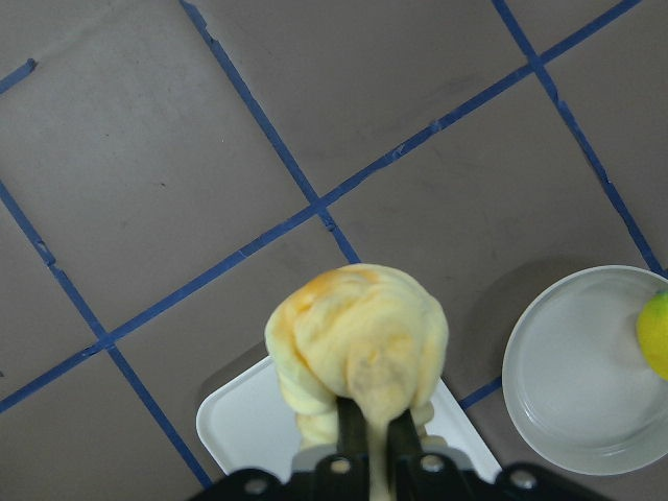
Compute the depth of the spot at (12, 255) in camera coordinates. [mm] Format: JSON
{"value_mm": 453}
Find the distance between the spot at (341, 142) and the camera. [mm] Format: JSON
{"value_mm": 449}
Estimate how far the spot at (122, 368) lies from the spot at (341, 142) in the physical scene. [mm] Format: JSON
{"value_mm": 299}
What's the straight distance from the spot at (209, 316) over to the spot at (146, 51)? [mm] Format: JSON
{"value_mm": 249}
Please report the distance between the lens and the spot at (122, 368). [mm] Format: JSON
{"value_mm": 463}
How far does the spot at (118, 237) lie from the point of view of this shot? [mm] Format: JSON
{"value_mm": 453}
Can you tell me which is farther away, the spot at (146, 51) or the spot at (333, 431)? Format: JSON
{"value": "spot at (146, 51)"}
